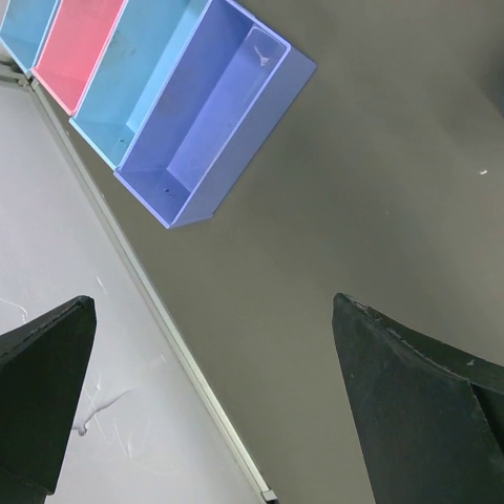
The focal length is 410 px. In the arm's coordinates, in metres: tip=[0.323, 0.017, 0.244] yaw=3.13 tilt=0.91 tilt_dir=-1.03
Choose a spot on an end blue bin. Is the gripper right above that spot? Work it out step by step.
End blue bin: pixel (237, 78)
Where the gripper would land: (370, 245)
Error right in the picture ≈ -0.116 m
Error up in the picture ≈ 0.146 m
Picture right, in the arm's axes = (cos(yaw), sin(yaw)) = (cos(3.13), sin(3.13)) = (-1.000, 0.012)
Picture up, in the arm's axes = (-sin(yaw), cos(yaw)) = (-0.012, -1.000)
Move = error right × picture right + error up × picture up = -0.116 × (-1.000, 0.012) + 0.146 × (-0.012, -1.000) = (0.114, -0.147) m
Goal = tip + move = (0.323, 0.017) + (0.114, -0.147) = (0.437, -0.130) m
Distance to move = √(0.114² + (-0.147)²) = 0.186 m
Lined up (within 0.02 m)? 0.186 ≥ 0.02, so no
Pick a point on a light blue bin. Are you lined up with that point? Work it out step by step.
Light blue bin: pixel (22, 32)
Where the gripper would land: (370, 245)
Error right in the picture ≈ -0.352 m
Error up in the picture ≈ 0.221 m
Picture right, in the arm's axes = (cos(yaw), sin(yaw)) = (cos(3.13), sin(3.13)) = (-1.000, 0.012)
Picture up, in the arm's axes = (-sin(yaw), cos(yaw)) = (-0.012, -1.000)
Move = error right × picture right + error up × picture up = -0.352 × (-1.000, 0.012) + 0.221 × (-0.012, -1.000) = (0.349, -0.225) m
Goal = tip + move = (0.323, 0.017) + (0.349, -0.225) = (0.672, -0.208) m
Distance to move = √(0.349² + (-0.225)²) = 0.415 m
Lined up (within 0.02 m)? 0.415 ≥ 0.02, so no
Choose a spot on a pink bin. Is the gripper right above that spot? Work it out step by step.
Pink bin: pixel (83, 25)
Where the gripper would land: (370, 245)
Error right in the picture ≈ -0.269 m
Error up in the picture ≈ 0.213 m
Picture right, in the arm's axes = (cos(yaw), sin(yaw)) = (cos(3.13), sin(3.13)) = (-1.000, 0.012)
Picture up, in the arm's axes = (-sin(yaw), cos(yaw)) = (-0.012, -1.000)
Move = error right × picture right + error up × picture up = -0.269 × (-1.000, 0.012) + 0.213 × (-0.012, -1.000) = (0.266, -0.216) m
Goal = tip + move = (0.323, 0.017) + (0.266, -0.216) = (0.589, -0.199) m
Distance to move = √(0.266² + (-0.216)²) = 0.343 m
Lined up (within 0.02 m)? 0.343 ≥ 0.02, so no
